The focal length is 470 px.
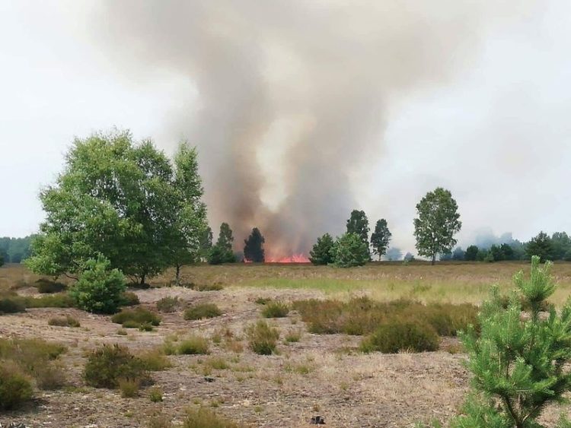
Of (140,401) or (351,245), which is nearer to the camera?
(140,401)

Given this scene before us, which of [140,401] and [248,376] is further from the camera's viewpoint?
[248,376]

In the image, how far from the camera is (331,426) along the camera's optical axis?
23.8 ft

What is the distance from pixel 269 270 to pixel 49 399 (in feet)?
209

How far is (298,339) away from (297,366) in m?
4.18

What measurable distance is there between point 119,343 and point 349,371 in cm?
854

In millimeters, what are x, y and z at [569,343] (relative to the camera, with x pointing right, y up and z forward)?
(2650, -1206, 4336)

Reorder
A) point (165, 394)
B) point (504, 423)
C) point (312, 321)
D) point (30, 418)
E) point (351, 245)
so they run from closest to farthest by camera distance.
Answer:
point (504, 423) < point (30, 418) < point (165, 394) < point (312, 321) < point (351, 245)

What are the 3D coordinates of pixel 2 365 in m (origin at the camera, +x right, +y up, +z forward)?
(-5.23, -2.80, 8.61)

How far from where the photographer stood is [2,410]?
7.62 meters

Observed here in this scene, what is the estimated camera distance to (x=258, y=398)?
29.1ft

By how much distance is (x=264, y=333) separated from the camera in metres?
15.4

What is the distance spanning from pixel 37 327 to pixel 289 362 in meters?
11.3

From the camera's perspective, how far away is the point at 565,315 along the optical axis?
172 inches

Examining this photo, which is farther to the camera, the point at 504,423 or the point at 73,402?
the point at 73,402

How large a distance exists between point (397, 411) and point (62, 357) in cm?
894

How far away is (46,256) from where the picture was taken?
33781mm

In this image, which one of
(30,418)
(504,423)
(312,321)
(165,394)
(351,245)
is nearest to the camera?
(504,423)

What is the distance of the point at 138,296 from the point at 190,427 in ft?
88.0

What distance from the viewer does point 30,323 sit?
18766 mm

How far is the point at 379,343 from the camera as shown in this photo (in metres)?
13.8

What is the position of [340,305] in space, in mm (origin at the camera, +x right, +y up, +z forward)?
(2564, -4243, 21609)

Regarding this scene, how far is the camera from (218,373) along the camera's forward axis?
11047 mm
